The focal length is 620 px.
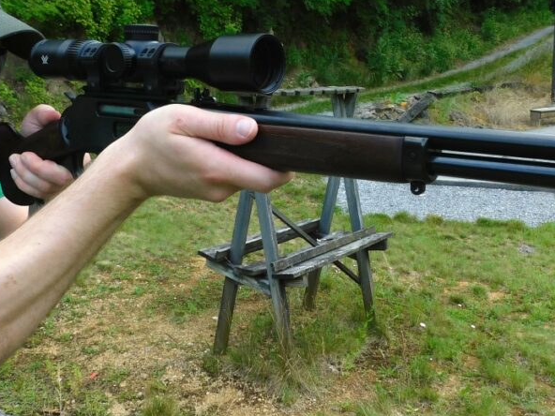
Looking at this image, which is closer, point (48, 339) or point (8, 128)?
point (8, 128)

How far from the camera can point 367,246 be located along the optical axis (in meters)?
5.49

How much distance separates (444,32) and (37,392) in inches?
1008

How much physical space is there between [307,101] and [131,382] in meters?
12.4

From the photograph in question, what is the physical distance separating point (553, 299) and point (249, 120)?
5394mm

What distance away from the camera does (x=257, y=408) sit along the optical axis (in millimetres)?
4376

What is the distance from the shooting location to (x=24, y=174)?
84.1 inches

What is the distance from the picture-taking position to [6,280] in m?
1.16

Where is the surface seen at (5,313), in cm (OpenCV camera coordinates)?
(-51, 20, 116)

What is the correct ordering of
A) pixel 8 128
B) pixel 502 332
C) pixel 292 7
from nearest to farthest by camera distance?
pixel 8 128 < pixel 502 332 < pixel 292 7

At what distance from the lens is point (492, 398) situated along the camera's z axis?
444cm

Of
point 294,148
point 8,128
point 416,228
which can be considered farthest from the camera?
point 416,228

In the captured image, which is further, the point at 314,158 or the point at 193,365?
the point at 193,365

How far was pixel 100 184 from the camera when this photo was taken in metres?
1.39

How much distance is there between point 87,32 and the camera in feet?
42.8

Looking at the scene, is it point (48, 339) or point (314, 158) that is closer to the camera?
point (314, 158)

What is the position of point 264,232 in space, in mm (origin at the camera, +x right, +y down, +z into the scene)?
(-99, 185, 4752)

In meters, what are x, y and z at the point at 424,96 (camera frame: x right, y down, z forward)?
(3.69, -2.83, 15.56)

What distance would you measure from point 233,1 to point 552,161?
16.8 m

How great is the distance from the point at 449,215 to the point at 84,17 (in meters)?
8.58

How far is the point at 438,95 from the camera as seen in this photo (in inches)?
656

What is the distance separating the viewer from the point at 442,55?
23.9m

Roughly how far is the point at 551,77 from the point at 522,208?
10.7 meters
